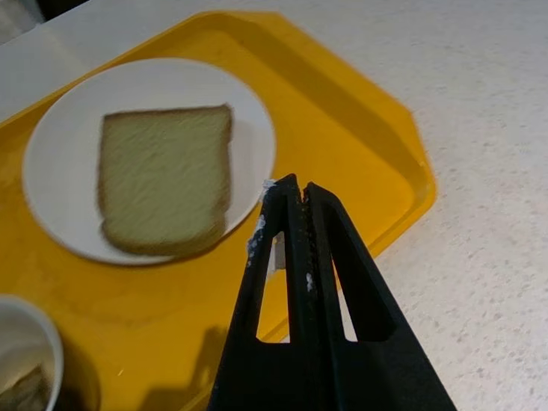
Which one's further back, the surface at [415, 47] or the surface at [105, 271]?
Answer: surface at [415, 47]
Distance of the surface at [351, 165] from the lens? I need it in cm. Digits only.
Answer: 40.9
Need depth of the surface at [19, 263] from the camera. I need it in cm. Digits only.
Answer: 36.0
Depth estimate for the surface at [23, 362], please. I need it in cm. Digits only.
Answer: 28.7
